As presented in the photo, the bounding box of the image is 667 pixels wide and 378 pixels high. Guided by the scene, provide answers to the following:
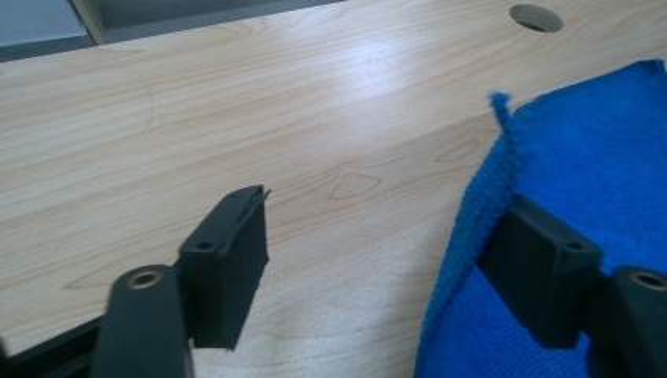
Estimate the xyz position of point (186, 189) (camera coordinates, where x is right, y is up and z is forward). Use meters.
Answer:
(-0.078, 0.000, 0.180)

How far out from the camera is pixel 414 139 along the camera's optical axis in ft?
0.698

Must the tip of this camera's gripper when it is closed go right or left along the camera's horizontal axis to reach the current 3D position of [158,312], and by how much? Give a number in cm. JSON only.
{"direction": "left", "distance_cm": 4.0}

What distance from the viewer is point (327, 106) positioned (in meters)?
0.225

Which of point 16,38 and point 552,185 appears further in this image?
point 16,38

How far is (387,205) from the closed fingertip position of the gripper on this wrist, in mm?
72

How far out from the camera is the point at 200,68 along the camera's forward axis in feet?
0.784

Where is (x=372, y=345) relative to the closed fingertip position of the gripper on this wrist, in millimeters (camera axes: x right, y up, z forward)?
(6, -58, 28)

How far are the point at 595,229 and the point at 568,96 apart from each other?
111 millimetres

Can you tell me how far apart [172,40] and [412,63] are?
0.183 m

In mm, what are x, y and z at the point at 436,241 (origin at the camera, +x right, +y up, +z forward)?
(52, -26, 173)

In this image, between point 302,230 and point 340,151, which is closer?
point 302,230

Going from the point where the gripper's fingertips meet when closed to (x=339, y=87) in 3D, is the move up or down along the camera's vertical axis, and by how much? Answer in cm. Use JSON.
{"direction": "up", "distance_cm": 7.8}

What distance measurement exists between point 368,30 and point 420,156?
0.137 metres

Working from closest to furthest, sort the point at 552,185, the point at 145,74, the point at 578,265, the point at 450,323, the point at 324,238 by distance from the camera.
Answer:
1. the point at 578,265
2. the point at 450,323
3. the point at 324,238
4. the point at 552,185
5. the point at 145,74

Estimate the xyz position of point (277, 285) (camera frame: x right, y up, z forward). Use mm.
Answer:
(-25, -43, 154)

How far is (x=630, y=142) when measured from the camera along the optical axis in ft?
0.725

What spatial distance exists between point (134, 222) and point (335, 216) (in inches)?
3.92

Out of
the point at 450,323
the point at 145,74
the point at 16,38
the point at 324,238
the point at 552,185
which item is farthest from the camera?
the point at 16,38

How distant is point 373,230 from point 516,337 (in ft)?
0.248

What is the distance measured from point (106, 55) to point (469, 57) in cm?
27.1

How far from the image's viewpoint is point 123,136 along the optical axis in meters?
0.198

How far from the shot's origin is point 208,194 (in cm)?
17.9

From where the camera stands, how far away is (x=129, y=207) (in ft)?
0.564

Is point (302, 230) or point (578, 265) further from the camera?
point (302, 230)

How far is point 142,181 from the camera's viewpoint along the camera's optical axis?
0.181 meters

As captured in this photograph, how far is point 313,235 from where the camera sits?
0.557 ft
